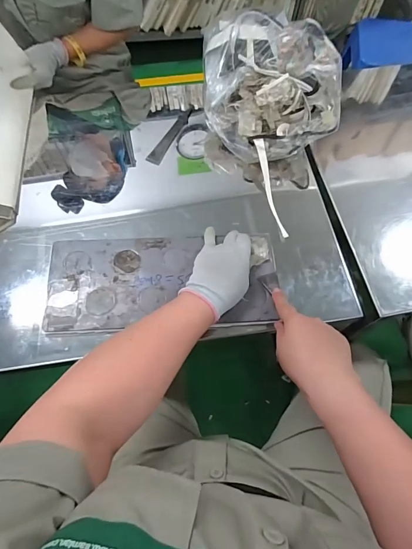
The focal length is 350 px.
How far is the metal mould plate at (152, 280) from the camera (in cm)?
54.2
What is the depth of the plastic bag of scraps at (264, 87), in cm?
63.6
